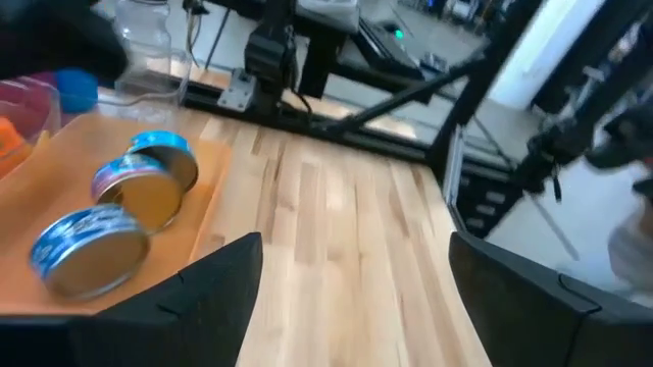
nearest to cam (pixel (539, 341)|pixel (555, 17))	pixel (539, 341)
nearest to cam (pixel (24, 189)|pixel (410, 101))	pixel (24, 189)
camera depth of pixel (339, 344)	35 cm
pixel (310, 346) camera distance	33 cm
